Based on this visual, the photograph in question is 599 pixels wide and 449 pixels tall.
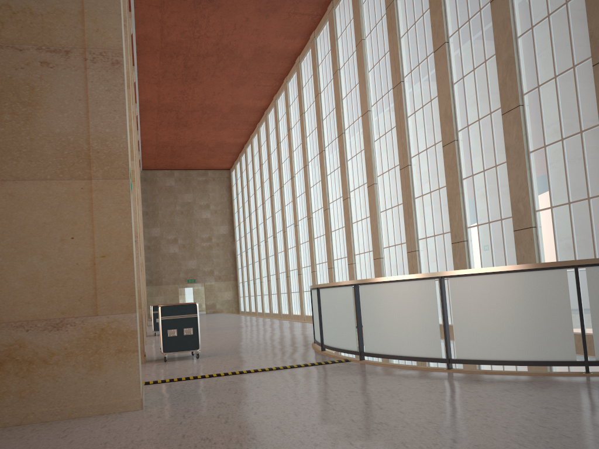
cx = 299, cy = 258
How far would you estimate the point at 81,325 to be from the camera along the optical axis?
765 centimetres

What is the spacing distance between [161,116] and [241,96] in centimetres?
769

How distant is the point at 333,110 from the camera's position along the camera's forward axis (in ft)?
95.6

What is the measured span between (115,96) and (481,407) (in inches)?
273

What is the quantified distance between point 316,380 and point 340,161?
20.5 m

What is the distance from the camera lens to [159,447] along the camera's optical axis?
5.64 metres

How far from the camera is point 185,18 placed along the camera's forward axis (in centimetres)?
2889

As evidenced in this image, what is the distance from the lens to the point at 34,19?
25.8 ft

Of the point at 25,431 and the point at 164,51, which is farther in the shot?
the point at 164,51

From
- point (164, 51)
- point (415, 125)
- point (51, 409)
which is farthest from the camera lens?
point (164, 51)

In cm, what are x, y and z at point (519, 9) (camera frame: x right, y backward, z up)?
(627, -1476, 712)

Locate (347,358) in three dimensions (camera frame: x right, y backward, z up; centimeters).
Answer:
(110, -1178, -227)

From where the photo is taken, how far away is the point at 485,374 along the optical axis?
8.61m

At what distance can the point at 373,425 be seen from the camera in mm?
5916

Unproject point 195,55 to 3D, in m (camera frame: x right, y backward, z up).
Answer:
(-6.70, -33.38, 13.07)

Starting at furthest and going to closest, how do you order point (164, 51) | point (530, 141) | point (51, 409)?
point (164, 51) → point (530, 141) → point (51, 409)

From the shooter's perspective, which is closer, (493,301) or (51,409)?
(51,409)

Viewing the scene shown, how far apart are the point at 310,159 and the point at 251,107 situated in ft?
40.5

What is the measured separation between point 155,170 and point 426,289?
183 ft

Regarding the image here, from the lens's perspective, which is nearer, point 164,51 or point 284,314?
point 164,51

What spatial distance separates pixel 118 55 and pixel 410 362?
57.7ft

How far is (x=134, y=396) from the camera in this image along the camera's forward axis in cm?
778

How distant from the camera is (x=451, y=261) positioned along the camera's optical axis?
61.2 ft
